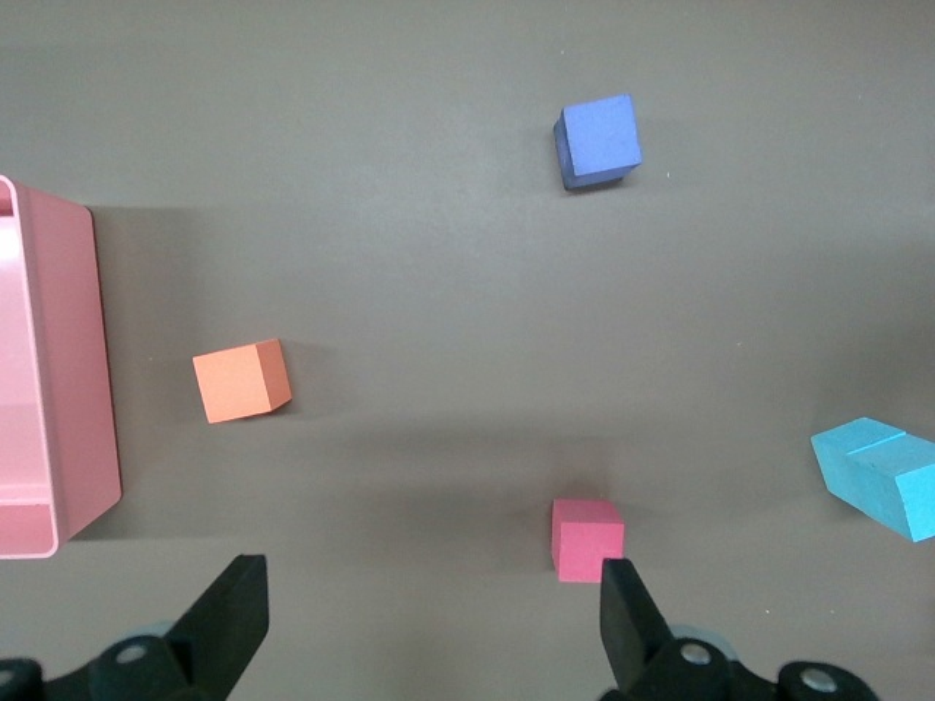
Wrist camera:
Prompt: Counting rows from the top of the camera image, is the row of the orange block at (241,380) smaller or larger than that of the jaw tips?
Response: Smaller.

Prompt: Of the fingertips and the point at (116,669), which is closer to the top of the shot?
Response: The fingertips.

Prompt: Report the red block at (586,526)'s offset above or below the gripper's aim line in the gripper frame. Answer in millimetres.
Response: Down by 125 mm.

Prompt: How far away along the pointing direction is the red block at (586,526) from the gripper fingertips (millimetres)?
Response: 346 mm.

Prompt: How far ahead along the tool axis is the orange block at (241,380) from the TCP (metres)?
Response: 0.342 m.

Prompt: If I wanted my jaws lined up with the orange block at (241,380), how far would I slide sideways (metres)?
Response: Left by 0.196 m.

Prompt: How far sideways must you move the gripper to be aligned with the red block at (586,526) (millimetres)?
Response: Right by 115 mm.

